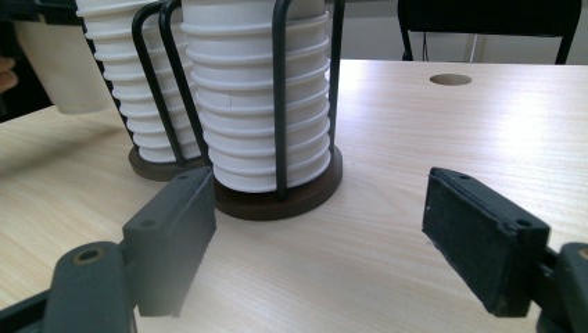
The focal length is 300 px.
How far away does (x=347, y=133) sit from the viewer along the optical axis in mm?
289

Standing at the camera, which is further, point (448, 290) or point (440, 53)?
point (440, 53)

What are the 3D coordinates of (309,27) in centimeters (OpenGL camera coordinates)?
(0.8, 7.1, -15.4)

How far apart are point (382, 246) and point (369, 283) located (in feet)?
0.09

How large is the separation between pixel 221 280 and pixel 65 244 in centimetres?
11.8

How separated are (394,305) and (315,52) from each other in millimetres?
133

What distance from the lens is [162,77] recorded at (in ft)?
0.71

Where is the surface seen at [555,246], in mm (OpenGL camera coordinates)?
(137, -42, -157)

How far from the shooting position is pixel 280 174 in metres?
0.18

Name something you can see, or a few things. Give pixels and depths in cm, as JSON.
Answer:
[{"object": "cup", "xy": [58, 63], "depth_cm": 27.9}]

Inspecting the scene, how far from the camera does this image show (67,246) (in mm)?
196

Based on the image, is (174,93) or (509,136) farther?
(509,136)

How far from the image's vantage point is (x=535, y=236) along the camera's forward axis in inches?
2.51

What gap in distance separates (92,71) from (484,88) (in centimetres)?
42.8

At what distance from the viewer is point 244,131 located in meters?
0.17

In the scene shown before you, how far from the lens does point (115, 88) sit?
22.9 centimetres

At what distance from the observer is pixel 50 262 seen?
0.18m

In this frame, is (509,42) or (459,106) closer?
(459,106)
